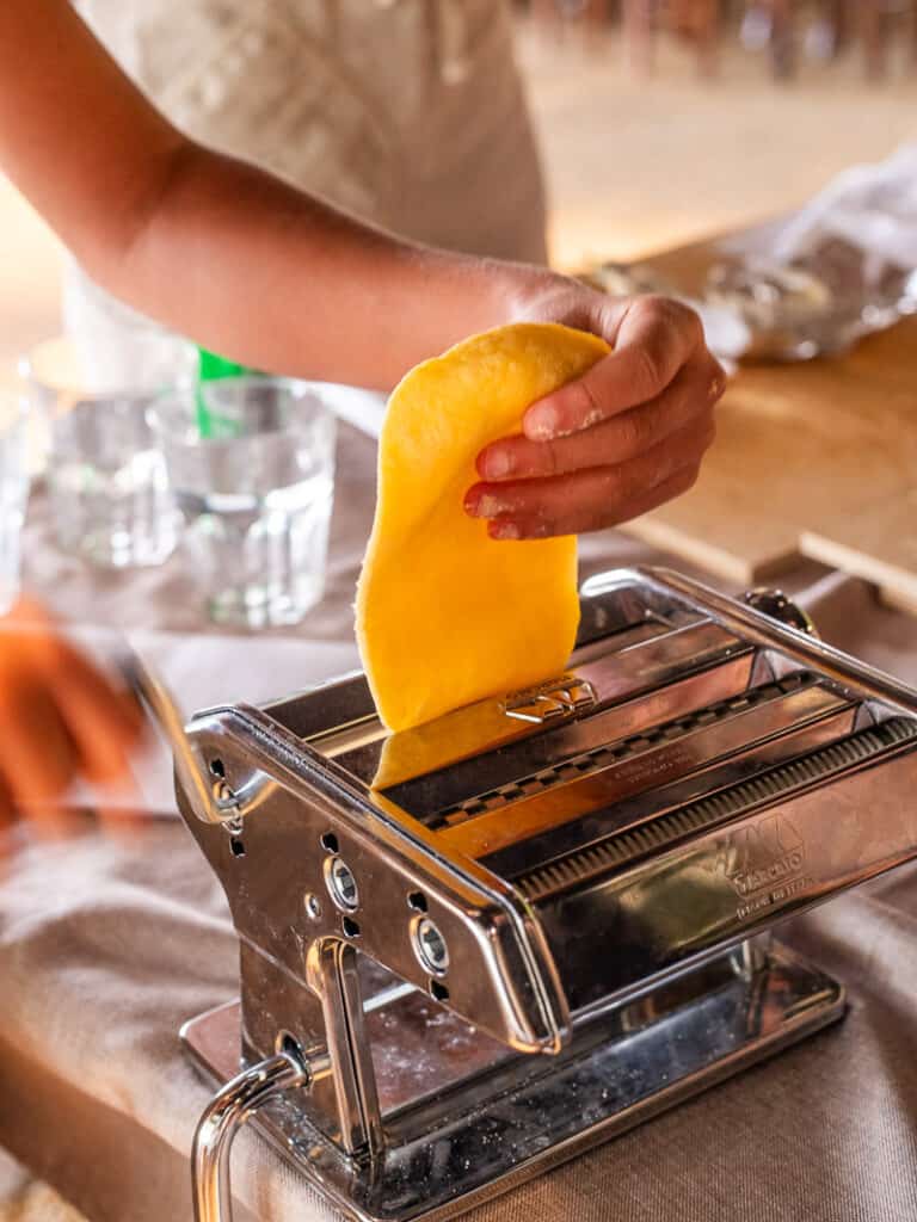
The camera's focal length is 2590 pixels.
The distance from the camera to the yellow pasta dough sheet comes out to 75.4 centimeters.
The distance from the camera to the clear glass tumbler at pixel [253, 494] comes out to 102.8 centimeters.
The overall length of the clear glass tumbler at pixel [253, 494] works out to 10.0 centimeters.
